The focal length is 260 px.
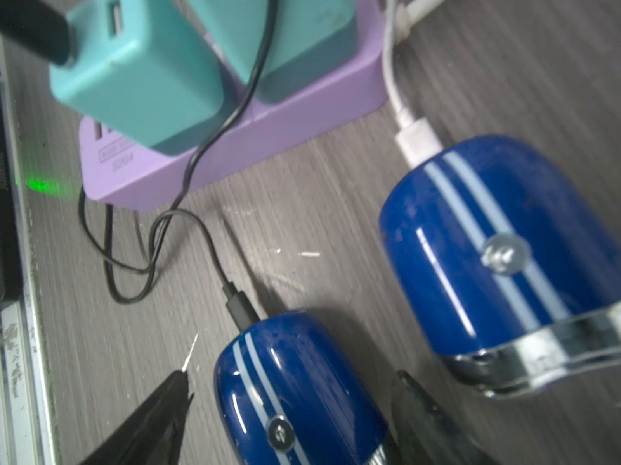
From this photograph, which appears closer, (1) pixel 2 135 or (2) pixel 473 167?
(2) pixel 473 167

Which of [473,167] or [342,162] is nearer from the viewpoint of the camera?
[473,167]

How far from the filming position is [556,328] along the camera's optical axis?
2.61 inches

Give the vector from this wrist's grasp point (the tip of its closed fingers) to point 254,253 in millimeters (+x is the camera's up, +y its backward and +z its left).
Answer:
(41, -37, 25)

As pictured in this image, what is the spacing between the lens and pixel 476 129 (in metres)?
0.109

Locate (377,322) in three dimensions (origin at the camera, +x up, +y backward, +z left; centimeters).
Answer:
(-3.6, -11.2, -2.8)

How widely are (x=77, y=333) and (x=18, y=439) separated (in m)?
0.086

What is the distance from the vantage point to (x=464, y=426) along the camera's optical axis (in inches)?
3.92

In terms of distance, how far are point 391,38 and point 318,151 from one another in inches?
1.96

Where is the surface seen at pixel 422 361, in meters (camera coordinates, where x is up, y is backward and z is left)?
(-0.048, -0.106, -0.044)

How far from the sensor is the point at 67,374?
16.4 centimetres

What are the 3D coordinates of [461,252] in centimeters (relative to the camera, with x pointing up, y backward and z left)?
(-0.5, -7.5, -4.2)

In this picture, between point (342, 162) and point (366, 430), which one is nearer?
point (366, 430)

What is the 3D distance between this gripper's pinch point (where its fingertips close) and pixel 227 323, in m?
0.055

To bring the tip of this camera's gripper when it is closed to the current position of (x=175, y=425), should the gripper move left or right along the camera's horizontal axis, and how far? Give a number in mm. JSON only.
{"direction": "left", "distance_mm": 41}

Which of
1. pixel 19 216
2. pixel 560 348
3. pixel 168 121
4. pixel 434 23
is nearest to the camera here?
pixel 560 348

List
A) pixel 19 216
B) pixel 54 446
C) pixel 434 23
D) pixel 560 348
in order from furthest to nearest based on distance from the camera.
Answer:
1. pixel 19 216
2. pixel 54 446
3. pixel 434 23
4. pixel 560 348

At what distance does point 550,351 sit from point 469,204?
1.52 inches

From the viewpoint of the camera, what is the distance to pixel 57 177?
188 mm

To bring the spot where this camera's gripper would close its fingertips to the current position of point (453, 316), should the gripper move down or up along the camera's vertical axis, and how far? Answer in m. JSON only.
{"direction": "up", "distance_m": 0.029}

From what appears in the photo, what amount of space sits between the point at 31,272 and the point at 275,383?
0.222 m

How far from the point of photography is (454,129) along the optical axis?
11.1cm

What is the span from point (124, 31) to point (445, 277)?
10.9cm

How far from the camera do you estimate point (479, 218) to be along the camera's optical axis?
7.5 cm

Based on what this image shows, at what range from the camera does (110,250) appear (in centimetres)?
16.3

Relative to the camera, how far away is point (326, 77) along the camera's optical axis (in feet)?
0.318
